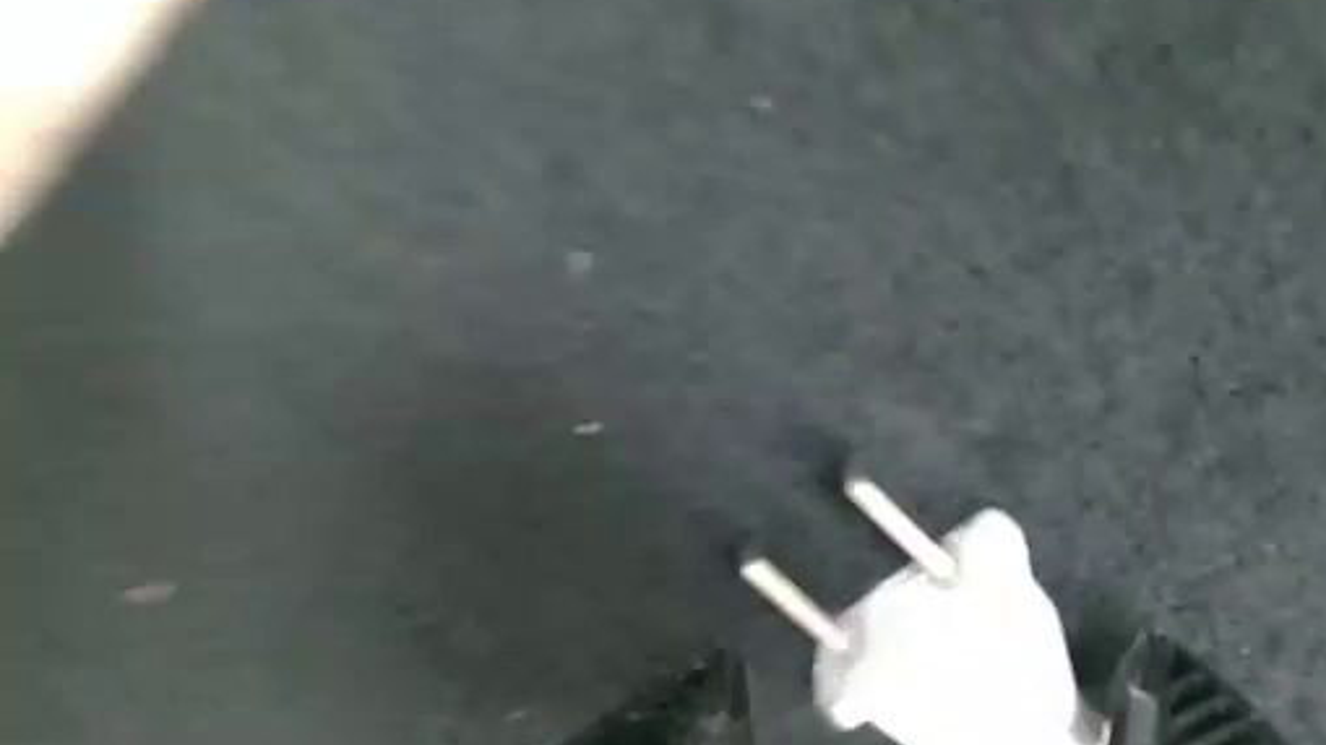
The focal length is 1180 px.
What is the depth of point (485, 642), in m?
0.13
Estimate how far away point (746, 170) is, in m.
0.10
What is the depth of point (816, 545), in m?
0.12
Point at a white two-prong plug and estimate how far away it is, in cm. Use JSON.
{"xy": [946, 660], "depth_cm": 12.4}
